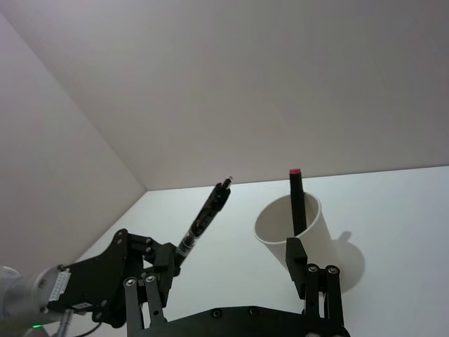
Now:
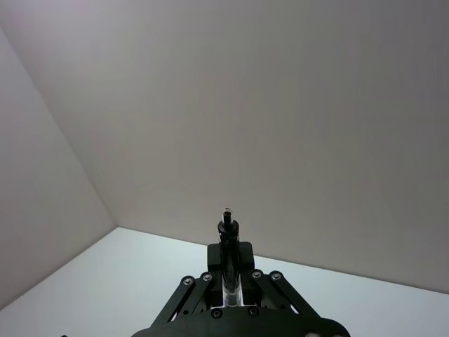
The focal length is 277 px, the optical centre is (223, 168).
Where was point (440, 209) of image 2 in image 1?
[432, 91]
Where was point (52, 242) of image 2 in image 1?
[92, 211]
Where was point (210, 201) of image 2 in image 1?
[229, 140]
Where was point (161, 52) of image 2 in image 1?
out of view
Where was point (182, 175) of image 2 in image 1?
[200, 122]
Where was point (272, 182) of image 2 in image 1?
[283, 106]
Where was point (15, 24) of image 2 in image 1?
out of view
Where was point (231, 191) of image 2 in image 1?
[248, 125]
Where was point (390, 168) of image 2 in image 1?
[385, 64]
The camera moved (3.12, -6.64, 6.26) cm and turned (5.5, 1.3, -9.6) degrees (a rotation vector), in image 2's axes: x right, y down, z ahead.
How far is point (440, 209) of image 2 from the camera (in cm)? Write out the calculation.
Same point in image 1: (432, 91)
Lens distortion: small
Without the rotation = (432, 91) rotated by (-5.5, -1.3, 9.6) degrees = (427, 154)
Parallax in y = 154 - 209 = -55 px
Pixels from centre = 154 - 168 = -14 px
Depth = (focal length * move down - pixels from centre * move ahead) / parallax = (277 * (-6.64) - (-14) * 6.26) / (-55) = (-1839.28 - (-87.64)) / (-55) = -1751.64 / (-55) = 31.8 cm
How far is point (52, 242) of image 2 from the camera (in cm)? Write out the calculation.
Same point in image 1: (92, 211)
Lens distortion: small
Without the rotation = (92, 211) rotated by (-5.5, -1.3, 9.6) degrees = (74, 215)
Parallax in y = 215 - 242 = -27 px
Pixels from centre = 215 - 168 = 47 px
Depth = (focal length * move down - pixels from centre * move ahead) / parallax = (277 * (-6.64) - 47 * 6.26) / (-27) = (-1839.28 - 294.22) / (-27) = -2133.5 / (-27) = 79.0 cm
